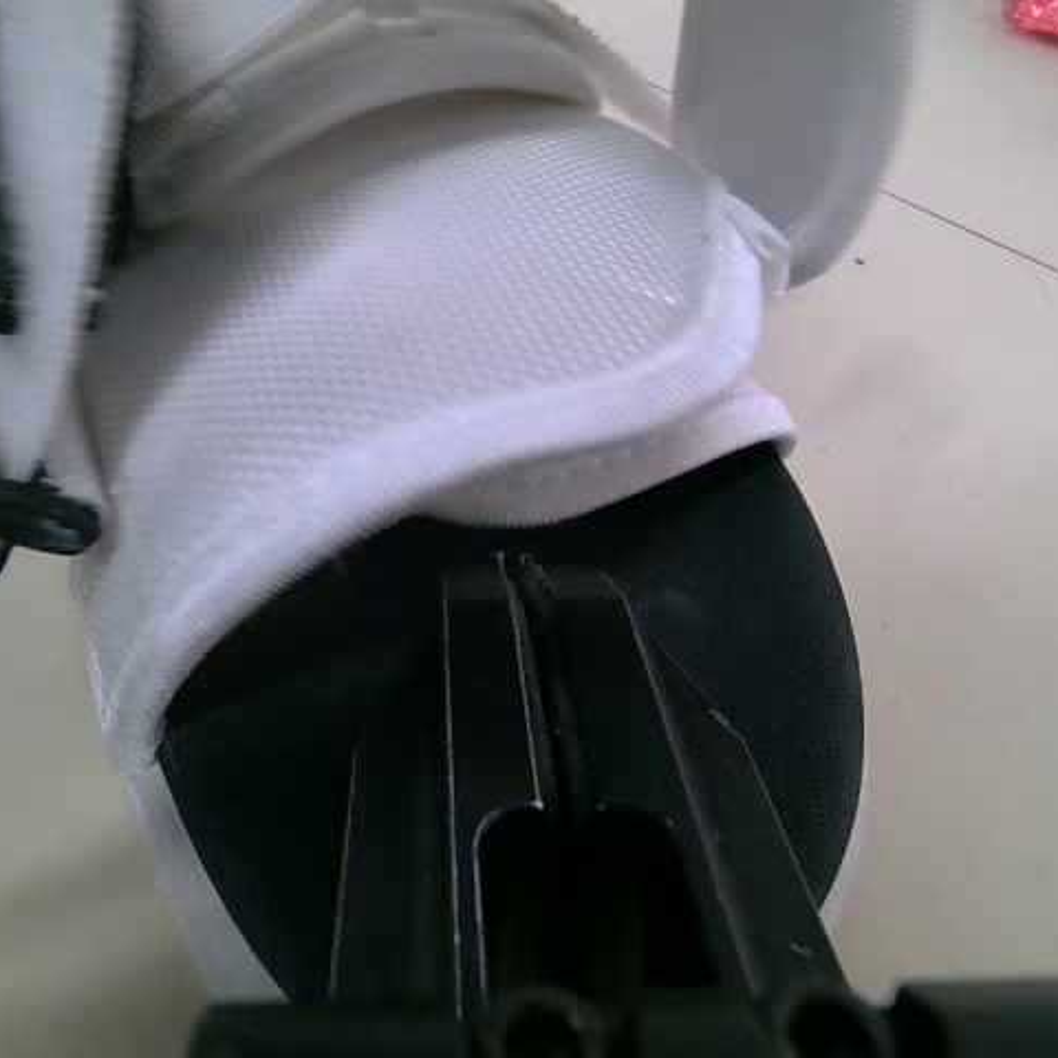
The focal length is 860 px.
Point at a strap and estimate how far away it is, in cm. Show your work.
Location: (825, 98)
Endpoints: (675, 123), (892, 146)
Size in pixels = √((892 − 675)² + (146 − 123)²) = 218 px
Physical size ≈ 2.7 cm
Depth = focal length × physical size / size in pixels = 860 × 2.7 / 218 = 10.7 cm
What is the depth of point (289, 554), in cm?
7.3
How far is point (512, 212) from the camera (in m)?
0.090
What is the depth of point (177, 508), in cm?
7.9
